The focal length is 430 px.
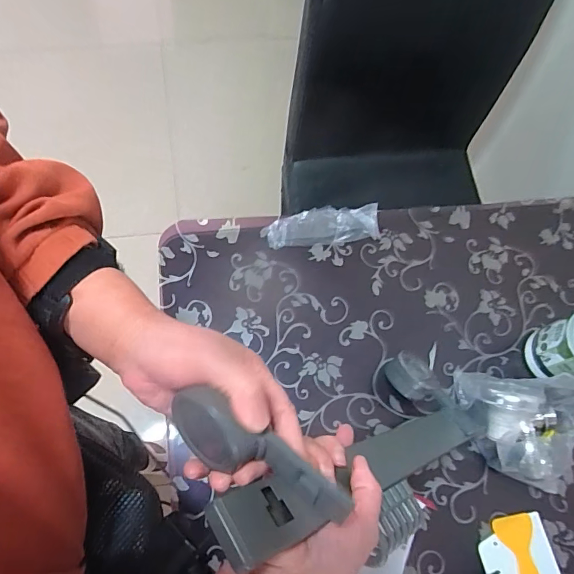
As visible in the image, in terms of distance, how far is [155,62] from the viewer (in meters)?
1.731

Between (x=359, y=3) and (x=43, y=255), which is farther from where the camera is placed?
(x=359, y=3)

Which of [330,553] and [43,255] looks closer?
[330,553]

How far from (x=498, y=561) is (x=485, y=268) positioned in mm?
370

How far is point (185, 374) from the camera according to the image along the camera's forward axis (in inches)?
9.23

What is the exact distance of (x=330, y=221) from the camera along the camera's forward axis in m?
0.621

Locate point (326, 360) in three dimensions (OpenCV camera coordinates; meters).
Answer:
(0.046, 0.099, 0.544)

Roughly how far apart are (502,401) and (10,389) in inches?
19.24

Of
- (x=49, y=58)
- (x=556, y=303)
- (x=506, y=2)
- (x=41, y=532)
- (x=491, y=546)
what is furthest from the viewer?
(x=49, y=58)

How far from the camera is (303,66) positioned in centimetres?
91.6

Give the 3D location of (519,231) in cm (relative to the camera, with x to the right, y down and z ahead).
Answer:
(32.0, -6.7, 67.2)

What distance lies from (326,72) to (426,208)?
680 millimetres

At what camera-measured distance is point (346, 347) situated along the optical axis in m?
0.556

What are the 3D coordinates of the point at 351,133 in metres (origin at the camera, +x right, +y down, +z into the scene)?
(0.167, -0.411, 1.335)

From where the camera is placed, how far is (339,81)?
120.6 centimetres

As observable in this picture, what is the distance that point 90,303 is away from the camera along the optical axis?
0.825 ft

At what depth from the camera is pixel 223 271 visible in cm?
57.6

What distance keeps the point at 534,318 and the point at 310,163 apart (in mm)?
599

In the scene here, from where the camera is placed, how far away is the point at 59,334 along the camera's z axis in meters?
0.269

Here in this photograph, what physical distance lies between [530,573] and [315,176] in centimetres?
83.4

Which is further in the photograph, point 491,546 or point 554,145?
point 554,145

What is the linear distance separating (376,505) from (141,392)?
0.550ft

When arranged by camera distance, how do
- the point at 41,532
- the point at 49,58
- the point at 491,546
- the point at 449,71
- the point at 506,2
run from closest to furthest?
the point at 41,532 → the point at 491,546 → the point at 506,2 → the point at 449,71 → the point at 49,58
